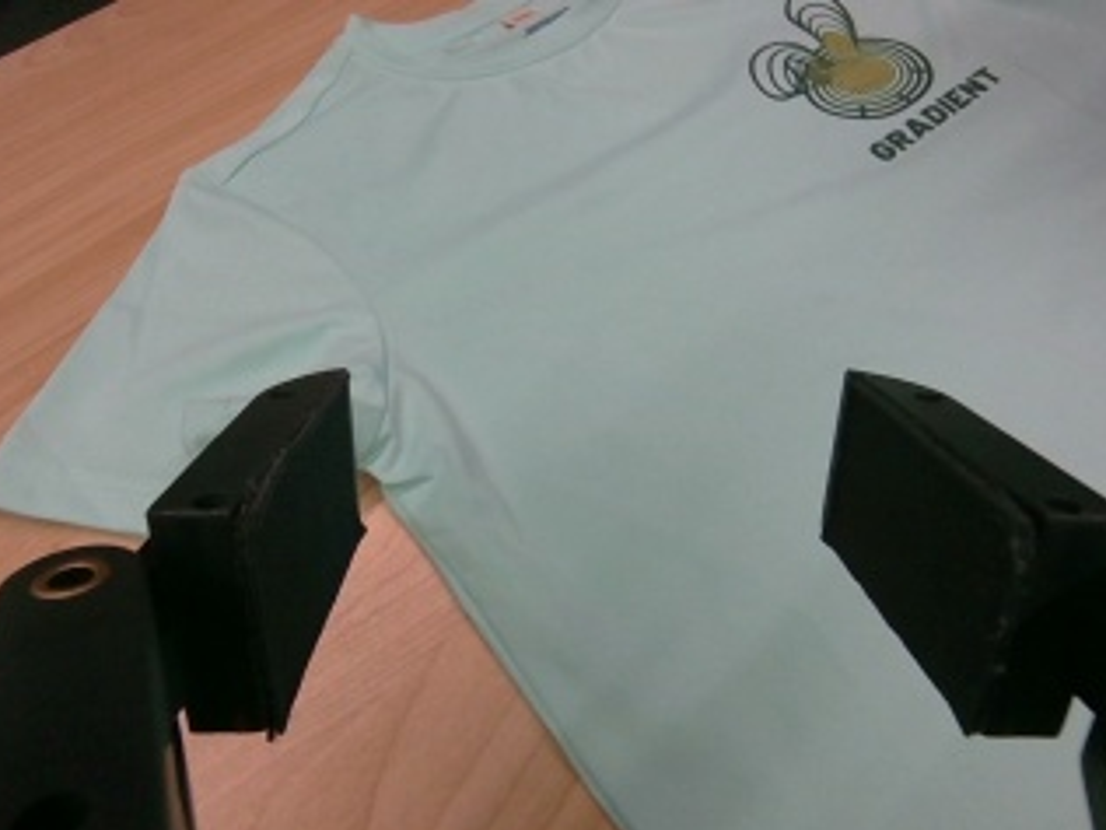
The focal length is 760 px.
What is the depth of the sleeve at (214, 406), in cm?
24.4
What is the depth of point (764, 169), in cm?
26.6
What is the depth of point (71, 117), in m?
0.313
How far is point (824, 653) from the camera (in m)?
0.180
